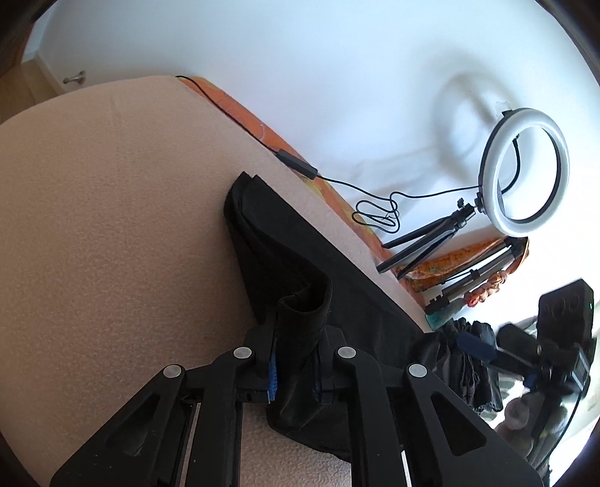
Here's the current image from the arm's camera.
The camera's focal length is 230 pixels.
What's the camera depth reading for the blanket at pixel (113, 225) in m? 0.116 metres
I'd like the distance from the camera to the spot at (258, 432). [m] 0.112 metres
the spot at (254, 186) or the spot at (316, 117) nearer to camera the spot at (254, 186)
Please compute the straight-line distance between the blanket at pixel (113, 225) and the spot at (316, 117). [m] 0.375 metres
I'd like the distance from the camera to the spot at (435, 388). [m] 0.054 metres
